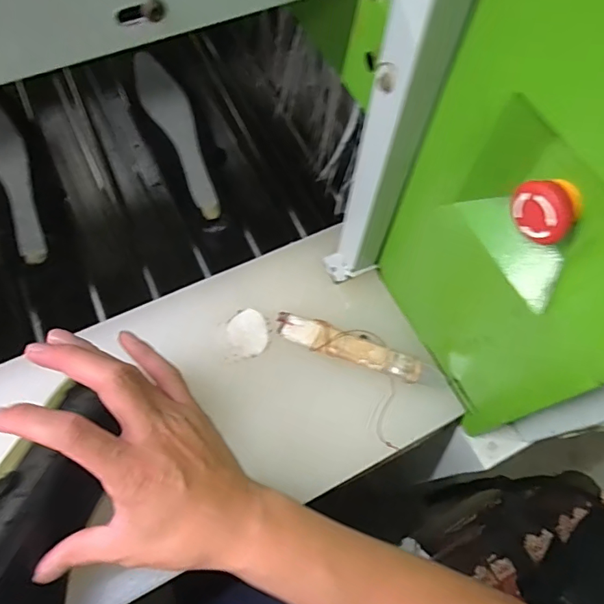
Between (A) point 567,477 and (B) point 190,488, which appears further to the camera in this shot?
(A) point 567,477

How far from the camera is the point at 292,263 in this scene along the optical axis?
0.508 meters

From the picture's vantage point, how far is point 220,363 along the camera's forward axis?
1.464 ft

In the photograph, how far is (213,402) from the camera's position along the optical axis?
434 mm

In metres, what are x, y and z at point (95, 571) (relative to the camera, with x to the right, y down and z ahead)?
(-0.159, 0.208, 0.361)

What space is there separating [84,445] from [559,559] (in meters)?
0.587

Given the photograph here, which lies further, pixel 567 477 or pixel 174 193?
pixel 567 477

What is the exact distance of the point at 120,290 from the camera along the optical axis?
0.637 metres

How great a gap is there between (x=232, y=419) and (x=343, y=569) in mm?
173

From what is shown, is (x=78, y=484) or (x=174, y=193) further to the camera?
(x=174, y=193)

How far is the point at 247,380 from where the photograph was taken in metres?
0.449

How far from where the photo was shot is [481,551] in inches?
24.82

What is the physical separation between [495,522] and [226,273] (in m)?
0.517

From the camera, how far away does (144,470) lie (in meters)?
0.283

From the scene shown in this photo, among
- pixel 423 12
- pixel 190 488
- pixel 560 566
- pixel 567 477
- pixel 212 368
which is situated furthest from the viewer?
pixel 567 477

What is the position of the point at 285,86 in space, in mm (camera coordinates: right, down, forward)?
(-18, -238, 518)

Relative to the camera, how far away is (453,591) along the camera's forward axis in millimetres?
303

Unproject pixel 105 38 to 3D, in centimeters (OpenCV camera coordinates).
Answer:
(-11.2, -15.0, 26.8)

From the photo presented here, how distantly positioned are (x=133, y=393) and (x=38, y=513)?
0.109 m

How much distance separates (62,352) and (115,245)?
344mm

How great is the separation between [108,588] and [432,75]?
0.435 meters

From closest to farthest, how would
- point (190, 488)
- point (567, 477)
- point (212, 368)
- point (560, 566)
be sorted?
point (190, 488), point (212, 368), point (560, 566), point (567, 477)

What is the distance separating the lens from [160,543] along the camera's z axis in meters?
0.292
